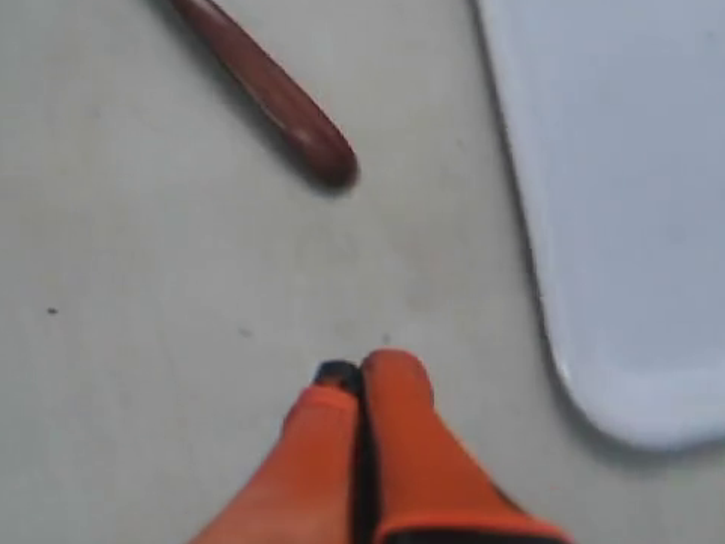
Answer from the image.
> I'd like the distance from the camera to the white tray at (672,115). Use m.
approx. 0.238 meters
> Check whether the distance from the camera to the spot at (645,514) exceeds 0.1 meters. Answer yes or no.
yes
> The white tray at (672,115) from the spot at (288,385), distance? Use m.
approx. 0.149 meters
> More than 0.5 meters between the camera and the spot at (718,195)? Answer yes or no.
no
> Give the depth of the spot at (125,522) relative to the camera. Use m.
approx. 0.227 meters
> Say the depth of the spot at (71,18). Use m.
approx. 0.221 meters
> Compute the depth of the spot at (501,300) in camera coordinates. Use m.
approx. 0.236 meters
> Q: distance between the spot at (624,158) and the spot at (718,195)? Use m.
approx. 0.033 meters
